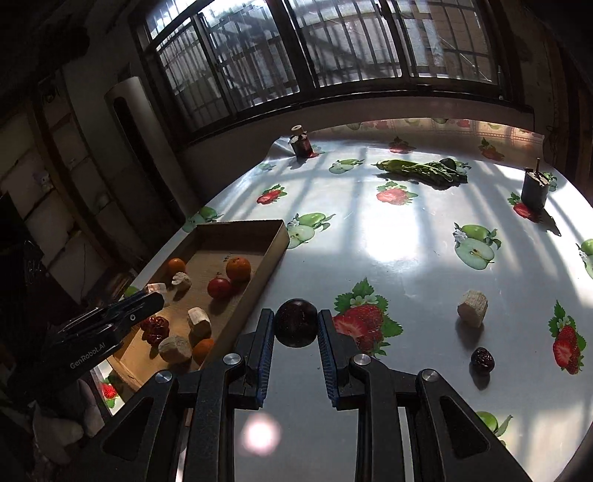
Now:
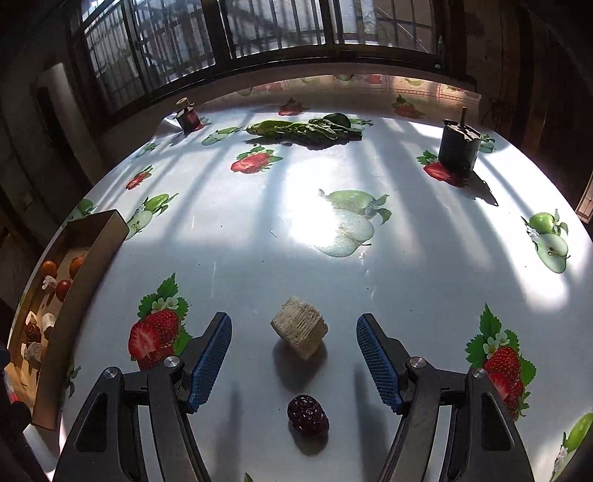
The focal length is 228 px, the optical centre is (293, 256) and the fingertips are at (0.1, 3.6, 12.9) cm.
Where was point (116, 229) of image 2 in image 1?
[283, 238]
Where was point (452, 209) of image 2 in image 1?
[534, 239]
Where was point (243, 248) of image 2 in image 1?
[418, 261]
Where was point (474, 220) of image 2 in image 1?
[547, 247]
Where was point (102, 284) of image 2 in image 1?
[273, 285]
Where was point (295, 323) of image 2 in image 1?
[478, 302]
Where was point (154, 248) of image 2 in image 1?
[333, 257]
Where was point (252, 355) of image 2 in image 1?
[443, 329]
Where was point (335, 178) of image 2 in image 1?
[461, 215]
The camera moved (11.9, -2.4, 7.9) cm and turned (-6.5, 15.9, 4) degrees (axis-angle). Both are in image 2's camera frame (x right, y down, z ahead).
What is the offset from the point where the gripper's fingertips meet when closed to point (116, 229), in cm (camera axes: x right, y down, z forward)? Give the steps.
In image 1: (283, 238)
Lens distortion: too large to triangulate
Depth by eye: about 22.2 cm
Right of the camera: about -22.3 cm
Down from the camera: about -3.4 cm
From the fingertips = (right, down, depth) - fingertips = (-22.3, -3.4, 22.2) - (0.1, 3.6, 12.9) = (-22.4, -7.0, 9.3) cm
Between the fingers? no
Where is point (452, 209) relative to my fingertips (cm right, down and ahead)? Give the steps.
In image 1: (534, 239)
Lens distortion: too large to triangulate
Depth by eye: about 19.0 cm
Right of the camera: about 16.5 cm
Down from the camera: about -4.8 cm
From the fingertips = (right, down, depth) - fingertips = (16.5, -4.8, 19.0) - (0.1, 3.6, 12.9) = (16.4, -8.4, 6.1) cm
Between the fingers? no
